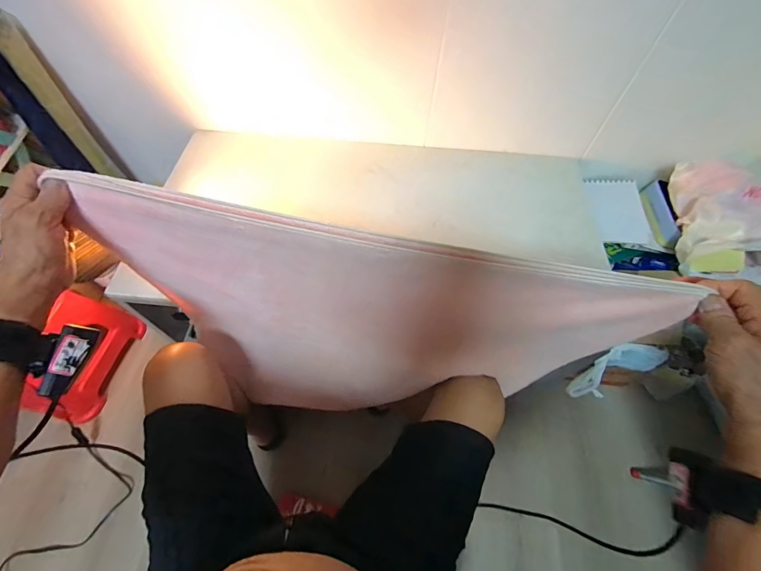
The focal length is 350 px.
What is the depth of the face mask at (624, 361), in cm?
85.1
